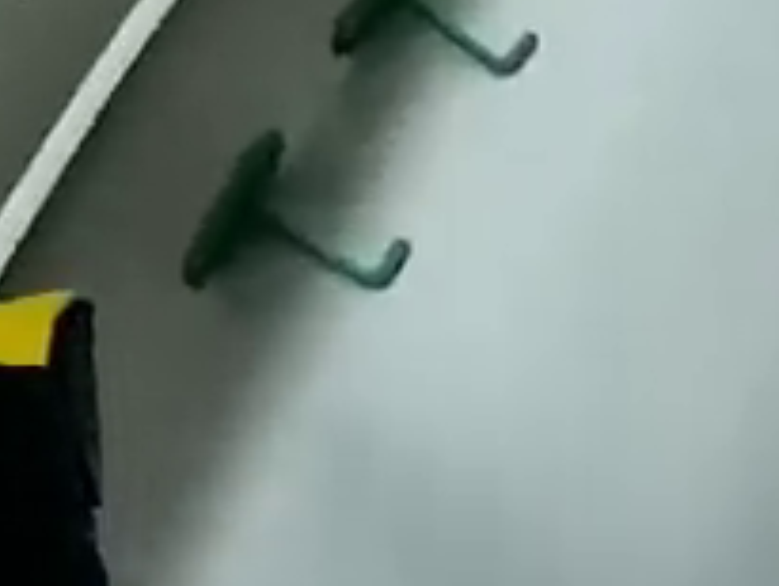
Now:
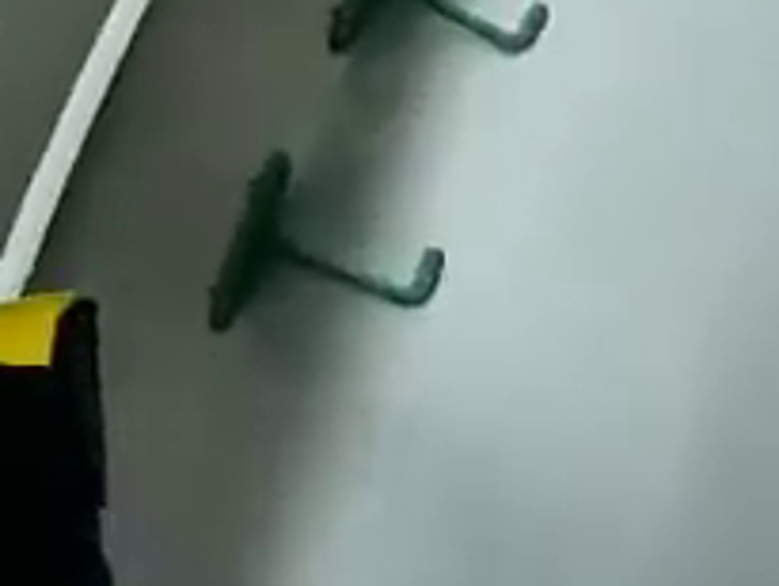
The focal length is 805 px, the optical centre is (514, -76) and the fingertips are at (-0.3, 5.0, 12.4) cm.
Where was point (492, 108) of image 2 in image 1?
[477, 123]
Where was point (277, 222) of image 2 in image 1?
[262, 197]
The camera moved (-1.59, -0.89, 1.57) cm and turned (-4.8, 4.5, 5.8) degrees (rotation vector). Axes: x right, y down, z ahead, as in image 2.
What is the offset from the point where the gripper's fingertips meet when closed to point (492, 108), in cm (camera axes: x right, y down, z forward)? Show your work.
Match in image 1: (477, 123)
Lens distortion: small
Corrected for the turn = (477, 123) rotated by (4.8, -4.5, -5.8) degrees = (431, 60)
Shift in x = 431 − 492 = -61 px
Pixels from centre = 431 − 514 = -83 px
Depth = (focal length × move right − pixels from centre × move ahead) ÷ shift = (805 × (-1.59) − (-83) × 1.57) ÷ (-61) = (-1279.95 − (-130.31)) ÷ (-61) = -1149.64 ÷ (-61) = 18.8 cm
Right of the camera = (x − centre x) × depth ÷ focal length = (492 − 514) × 18.8 ÷ 805 = -0.5 cm
Down from the camera = (y − centre y) × depth ÷ focal length = (108 − (-76)) × 18.8 ÷ 805 = 4.3 cm
From the fingertips = (right, down, depth) − fingertips = (-0.5, 4.3, 18.8) − (-0.3, 5.0, 12.4) = (-0.2, -0.7, 6.4) cm
Between the fingers? no
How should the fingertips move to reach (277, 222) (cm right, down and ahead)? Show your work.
Match in image 1: (262, 197)
Lens distortion: large, but it mostly cancels out here
Corrected for the turn = (262, 197) rotated by (4.8, -4.5, -5.8) degrees = (224, 157)
Shift in y = 157 − 222 = -65 px
Pixels from centre = 157 − (-76) = 233 px
Depth = (focal length × move down − pixels from centre × move ahead) ÷ shift = (805 × (-0.89) − 233 × 1.57) ÷ (-65) = (-716.45 − 365.81) ÷ (-65) = -1082.26 ÷ (-65) = 16.7 cm
Right of the camera ≈ -5.3 cm
Down from the camera ≈ 6.7 cm
From the fingertips = (right, down, depth) − fingertips = (-5.3, 6.7, 16.7) − (-0.3, 5.0, 12.4) = (-5.0, 1.7, 4.3) cm
Between the fingers? no
